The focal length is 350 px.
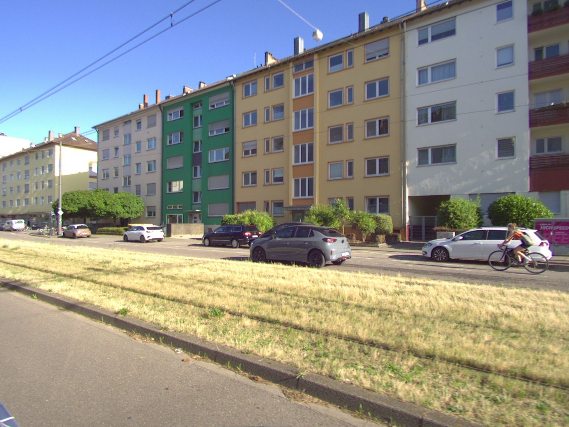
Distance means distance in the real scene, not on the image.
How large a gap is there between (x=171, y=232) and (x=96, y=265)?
24.3 metres

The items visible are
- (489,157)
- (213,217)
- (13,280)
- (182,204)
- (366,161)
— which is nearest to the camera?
(13,280)

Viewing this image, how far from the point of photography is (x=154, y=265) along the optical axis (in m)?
9.74

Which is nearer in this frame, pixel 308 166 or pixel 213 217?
pixel 308 166

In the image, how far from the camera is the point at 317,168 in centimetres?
2971

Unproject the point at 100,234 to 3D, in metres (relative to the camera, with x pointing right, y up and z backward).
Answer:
(-21.86, -2.39, -40.75)

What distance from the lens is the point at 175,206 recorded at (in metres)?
40.7

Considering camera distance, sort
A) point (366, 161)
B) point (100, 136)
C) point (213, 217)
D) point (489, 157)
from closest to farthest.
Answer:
point (489, 157)
point (366, 161)
point (213, 217)
point (100, 136)

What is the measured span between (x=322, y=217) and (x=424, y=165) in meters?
7.81

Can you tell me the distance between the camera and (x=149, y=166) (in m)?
44.3

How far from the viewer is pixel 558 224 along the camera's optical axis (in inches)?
671

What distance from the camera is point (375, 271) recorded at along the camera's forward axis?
11.4 meters

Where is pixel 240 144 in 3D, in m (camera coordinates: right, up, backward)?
(-4.35, 6.62, -34.85)

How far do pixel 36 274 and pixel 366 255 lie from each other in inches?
365

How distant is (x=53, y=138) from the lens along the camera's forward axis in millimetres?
68637

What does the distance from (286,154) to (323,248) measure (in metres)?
20.8

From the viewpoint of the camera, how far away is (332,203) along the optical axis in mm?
29109

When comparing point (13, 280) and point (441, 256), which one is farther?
point (441, 256)

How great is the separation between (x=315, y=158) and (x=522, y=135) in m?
13.8

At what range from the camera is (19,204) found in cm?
6970

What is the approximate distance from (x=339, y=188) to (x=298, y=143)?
541cm

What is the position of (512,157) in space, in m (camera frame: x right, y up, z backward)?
(13.66, 3.29, -22.35)
